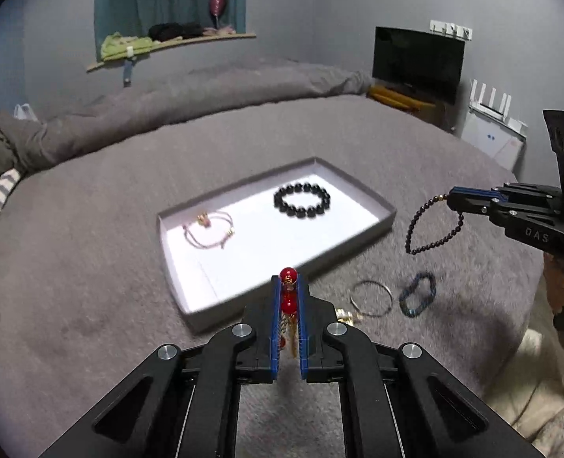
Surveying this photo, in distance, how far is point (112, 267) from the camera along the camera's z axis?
0.28m

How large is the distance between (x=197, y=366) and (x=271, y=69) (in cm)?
114.8

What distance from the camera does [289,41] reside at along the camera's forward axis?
78.08 inches

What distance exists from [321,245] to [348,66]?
2.26 meters

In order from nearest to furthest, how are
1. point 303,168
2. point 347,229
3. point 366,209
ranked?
point 347,229 < point 366,209 < point 303,168

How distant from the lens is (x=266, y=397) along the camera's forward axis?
174mm

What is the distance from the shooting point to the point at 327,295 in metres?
0.25

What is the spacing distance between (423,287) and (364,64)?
2168mm

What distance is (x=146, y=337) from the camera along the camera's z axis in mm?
215

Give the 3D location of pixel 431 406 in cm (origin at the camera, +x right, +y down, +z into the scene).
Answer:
(3.6, 4.4, 3.9)

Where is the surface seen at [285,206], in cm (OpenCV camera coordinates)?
(0.5, -3.3, 36.0)

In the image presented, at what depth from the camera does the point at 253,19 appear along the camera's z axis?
1670 millimetres

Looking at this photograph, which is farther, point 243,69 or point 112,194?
point 243,69

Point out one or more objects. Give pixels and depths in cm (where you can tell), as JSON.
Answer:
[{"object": "TV", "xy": [417, 61], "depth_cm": 112.2}, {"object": "shallow grey tray", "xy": [387, 215], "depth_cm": 29.7}, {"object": "pink cord bracelet", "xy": [210, 231]}, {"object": "blue bead bracelet", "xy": [419, 295]}, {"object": "dark small-bead bracelet", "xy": [434, 231]}, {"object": "folded duvet", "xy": [211, 89], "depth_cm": 73.4}]

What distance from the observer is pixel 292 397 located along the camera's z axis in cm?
17.5

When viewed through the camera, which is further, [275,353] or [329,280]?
[329,280]

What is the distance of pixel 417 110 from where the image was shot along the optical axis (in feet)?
3.87

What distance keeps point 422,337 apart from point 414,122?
774 mm
